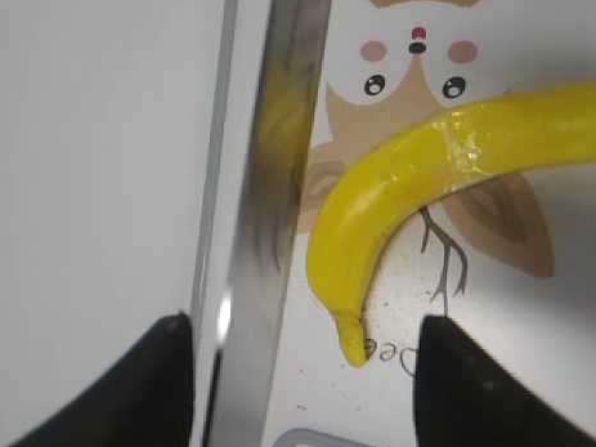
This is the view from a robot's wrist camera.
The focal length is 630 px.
the banana at 480,162 lateral side = right
the banana at 480,162 distance along gripper axis = 153 millimetres
